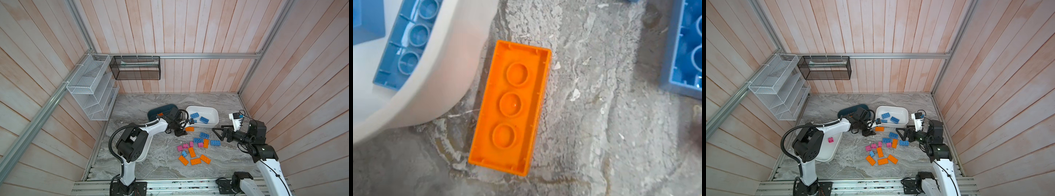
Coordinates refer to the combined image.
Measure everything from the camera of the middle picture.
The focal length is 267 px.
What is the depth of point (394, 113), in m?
0.09
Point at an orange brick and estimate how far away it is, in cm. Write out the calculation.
Position in the image: (510, 107)
Edge pixels: (482, 100), (540, 114)
Size in pixels = √((540 - 482)² + (114 - 100)²) = 60 px
Actual size ≈ 3.3 cm
Distance = focal length × actual size / size in pixels = 267 × 3.3 / 60 = 14.7 cm
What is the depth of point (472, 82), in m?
0.16
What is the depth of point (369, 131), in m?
0.09
